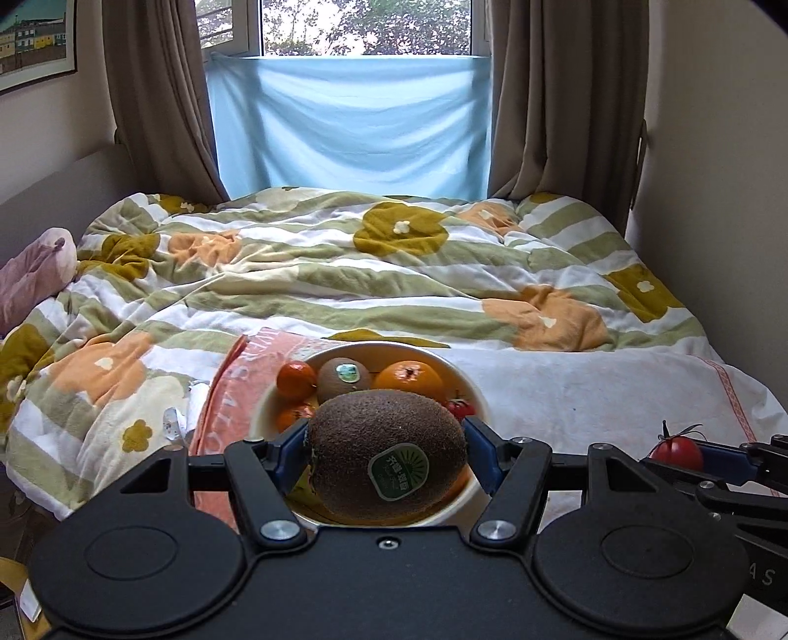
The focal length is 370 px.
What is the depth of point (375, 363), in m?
0.362
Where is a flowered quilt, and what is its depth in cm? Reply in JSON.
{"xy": [173, 278], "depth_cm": 88.0}
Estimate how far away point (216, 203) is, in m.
1.370
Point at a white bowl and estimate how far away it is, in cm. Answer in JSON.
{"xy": [376, 356], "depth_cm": 36.2}
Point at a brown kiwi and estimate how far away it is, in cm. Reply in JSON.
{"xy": [378, 445], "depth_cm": 11.4}
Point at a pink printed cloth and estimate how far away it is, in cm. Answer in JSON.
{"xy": [252, 363], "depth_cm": 38.6}
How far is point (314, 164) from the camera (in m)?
1.406
